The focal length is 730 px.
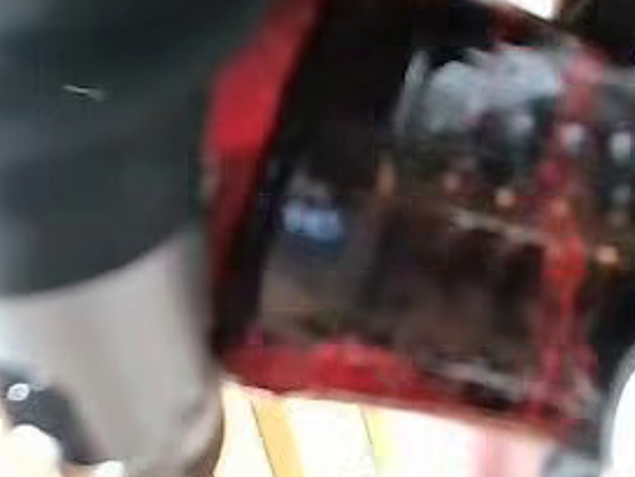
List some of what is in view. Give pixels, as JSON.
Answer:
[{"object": "label", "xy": [405, 224]}]

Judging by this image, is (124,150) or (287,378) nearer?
(124,150)

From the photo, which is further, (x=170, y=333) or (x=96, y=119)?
(x=170, y=333)

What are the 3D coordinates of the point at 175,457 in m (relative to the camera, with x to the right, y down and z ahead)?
(-0.019, 0.029, 0.102)

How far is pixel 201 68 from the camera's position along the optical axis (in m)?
0.065

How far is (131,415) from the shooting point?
3.60 inches

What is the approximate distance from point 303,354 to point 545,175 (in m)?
0.042

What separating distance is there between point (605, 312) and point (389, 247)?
32 millimetres

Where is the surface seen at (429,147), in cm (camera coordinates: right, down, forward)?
(1.5, -1.2, 9.9)

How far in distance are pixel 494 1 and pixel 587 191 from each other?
3.2 centimetres

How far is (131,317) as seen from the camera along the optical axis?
0.265ft

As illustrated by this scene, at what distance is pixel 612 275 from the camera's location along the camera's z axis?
0.325 ft

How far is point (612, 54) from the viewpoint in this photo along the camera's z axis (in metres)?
0.104

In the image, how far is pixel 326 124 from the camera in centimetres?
9.8

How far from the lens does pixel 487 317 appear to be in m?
0.103

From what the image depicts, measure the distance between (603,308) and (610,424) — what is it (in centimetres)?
1.8

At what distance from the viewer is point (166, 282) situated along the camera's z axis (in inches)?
3.19

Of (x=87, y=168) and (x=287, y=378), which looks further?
(x=287, y=378)
